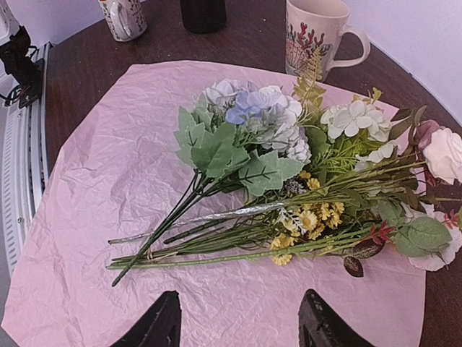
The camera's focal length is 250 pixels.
Input: Would the part of the paper at x=119, y=177 survive a crop that discards the right half of the image?
Output: yes
Input: Would it be wrong to say the gripper is to the left of the mug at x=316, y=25 in the wrist camera image?
Output: no
Input: Should the camera pan left to bring the mug to the centre of the shot?
Output: no
